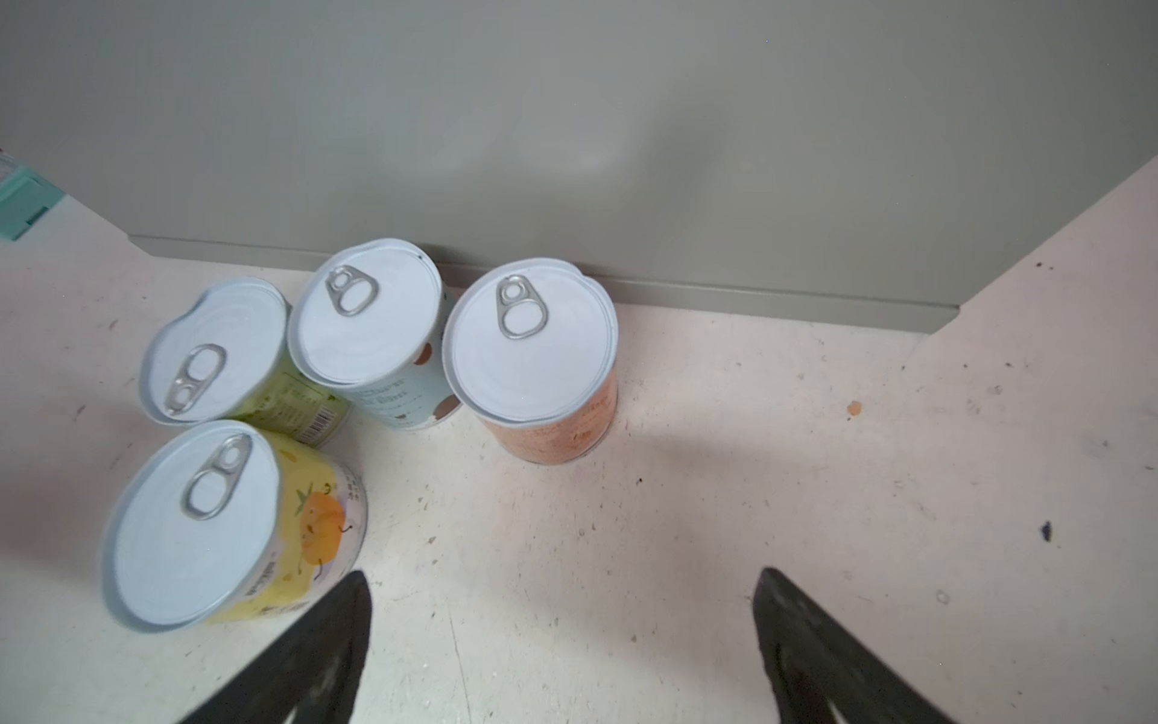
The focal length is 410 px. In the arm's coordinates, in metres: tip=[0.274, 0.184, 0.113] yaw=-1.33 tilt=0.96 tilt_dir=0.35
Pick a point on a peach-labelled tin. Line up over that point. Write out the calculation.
Peach-labelled tin: at (235, 534)
Going straight down, the gripper lands at: (587, 588)
Error right in the picture ≈ -0.129 m
Error up in the picture ≈ 0.019 m
Picture right, in the arm's axes = (cos(yaw), sin(yaw)) = (cos(-1.33), sin(-1.33)) = (0.238, -0.971)
Picture up, in the arm's axes = (-sin(yaw), cos(yaw)) = (0.971, 0.238)
Move = error right * picture right + error up * picture up = -0.129 * (0.238, -0.971) + 0.019 * (0.971, 0.238) = (-0.012, 0.130) m
New position = tip + move = (0.274, 0.184) + (-0.012, 0.130) = (0.262, 0.314) m
Length of the move = sqrt((-0.012)^2 + 0.130^2) = 0.131 m
Lined up already (within 0.02 m)? 0.131 >= 0.02, so no
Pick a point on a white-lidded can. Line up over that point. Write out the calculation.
White-lidded can: at (532, 327)
Going straight down, the gripper lands at: (587, 588)
Error right in the picture ≈ -0.014 m
Error up in the picture ≈ 0.094 m
Picture right, in the arm's axes = (cos(yaw), sin(yaw)) = (cos(-1.33), sin(-1.33)) = (0.238, -0.971)
Picture up, in the arm's axes = (-sin(yaw), cos(yaw)) = (0.971, 0.238)
Move = error right * picture right + error up * picture up = -0.014 * (0.238, -0.971) + 0.094 * (0.971, 0.238) = (0.088, 0.036) m
New position = tip + move = (0.274, 0.184) + (0.088, 0.036) = (0.362, 0.220) m
Length of the move = sqrt(0.088^2 + 0.036^2) = 0.095 m
Lined up already (within 0.02 m)? 0.095 >= 0.02, so no
